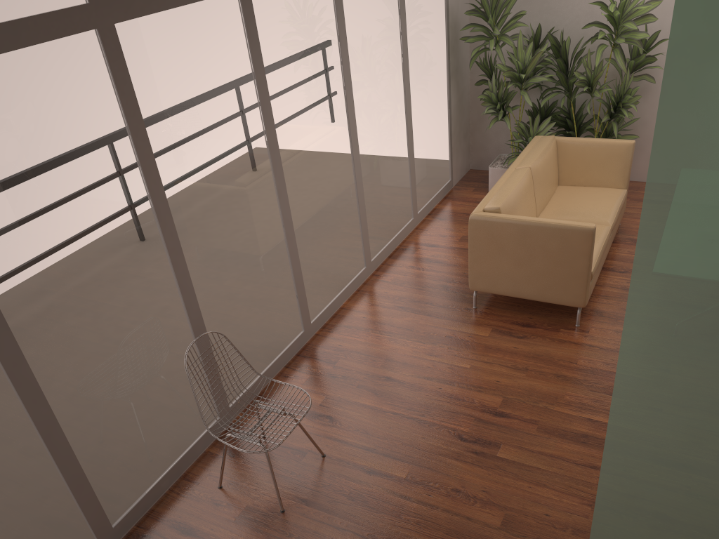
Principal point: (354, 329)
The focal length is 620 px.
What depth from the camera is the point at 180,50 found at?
3.11 metres

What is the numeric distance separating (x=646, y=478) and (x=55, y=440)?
256 centimetres

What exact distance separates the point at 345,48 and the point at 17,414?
10.7ft

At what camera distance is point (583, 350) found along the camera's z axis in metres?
4.29

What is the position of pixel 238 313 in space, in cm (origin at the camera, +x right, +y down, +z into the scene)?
(-74, -10, 392)

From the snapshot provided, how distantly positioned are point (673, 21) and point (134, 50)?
7.57 ft

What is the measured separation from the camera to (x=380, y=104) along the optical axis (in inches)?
199

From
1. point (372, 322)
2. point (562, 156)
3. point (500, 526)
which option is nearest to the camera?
point (500, 526)

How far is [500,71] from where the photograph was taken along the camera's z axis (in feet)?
20.3

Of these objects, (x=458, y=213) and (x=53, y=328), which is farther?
(x=458, y=213)

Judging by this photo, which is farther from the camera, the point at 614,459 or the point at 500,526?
the point at 500,526

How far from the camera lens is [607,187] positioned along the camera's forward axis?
551 centimetres

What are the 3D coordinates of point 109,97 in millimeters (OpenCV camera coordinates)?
(-1109, -1050, 2798)

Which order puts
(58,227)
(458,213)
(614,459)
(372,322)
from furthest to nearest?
1. (458,213)
2. (372,322)
3. (58,227)
4. (614,459)

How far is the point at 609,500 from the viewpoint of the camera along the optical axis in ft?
8.28

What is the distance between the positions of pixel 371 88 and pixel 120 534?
3658mm

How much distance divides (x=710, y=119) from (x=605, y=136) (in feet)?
16.2

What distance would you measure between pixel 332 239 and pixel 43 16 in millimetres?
2616

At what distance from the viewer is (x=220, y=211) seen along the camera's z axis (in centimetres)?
360

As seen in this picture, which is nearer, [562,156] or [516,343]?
[516,343]

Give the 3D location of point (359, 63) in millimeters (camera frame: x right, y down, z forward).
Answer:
(33, -1998, 4651)

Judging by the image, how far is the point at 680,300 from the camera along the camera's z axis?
193 centimetres

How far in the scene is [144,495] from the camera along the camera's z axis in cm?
348
